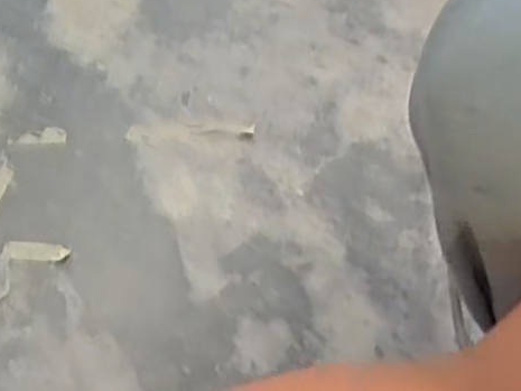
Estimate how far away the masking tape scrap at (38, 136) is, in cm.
64.8
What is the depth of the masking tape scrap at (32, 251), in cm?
60.9
